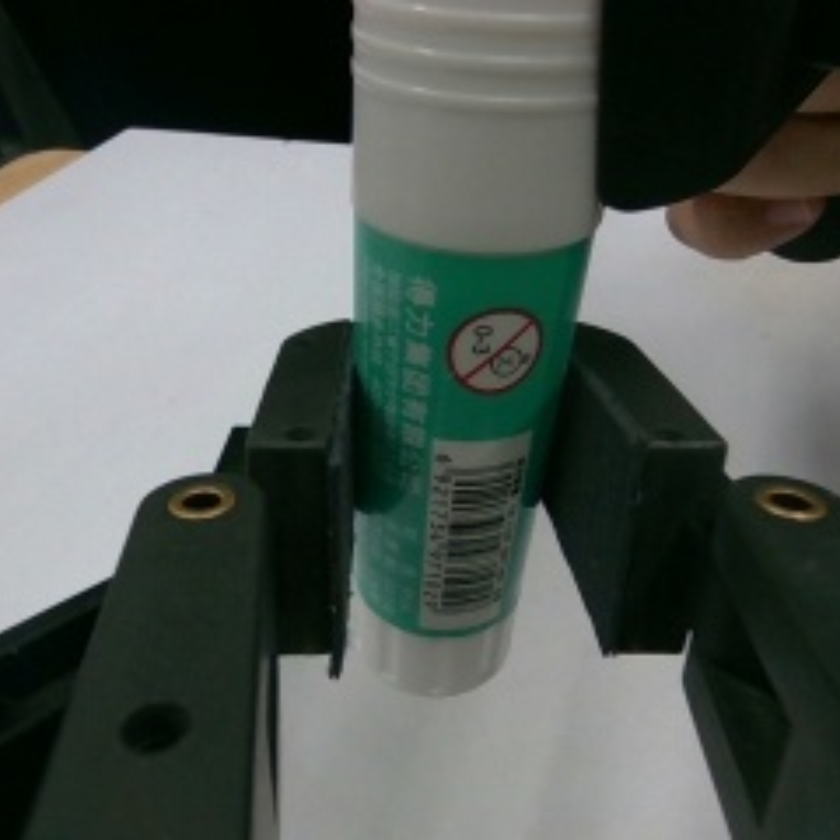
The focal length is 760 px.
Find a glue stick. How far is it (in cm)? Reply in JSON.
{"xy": [474, 68], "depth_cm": 6.9}
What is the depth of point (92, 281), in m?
0.355
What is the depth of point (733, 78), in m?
0.072
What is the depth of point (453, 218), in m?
0.077
